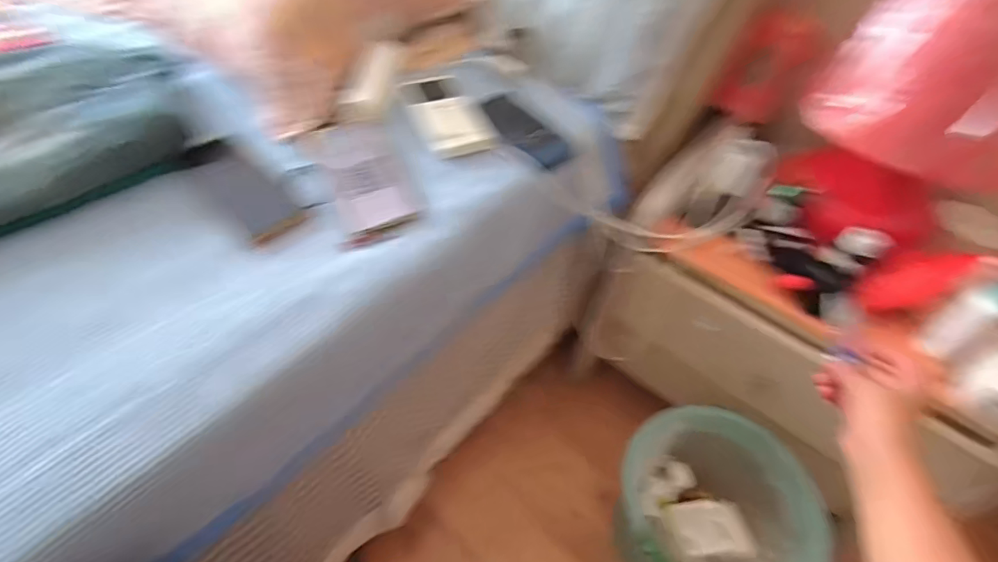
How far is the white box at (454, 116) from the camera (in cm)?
62.3
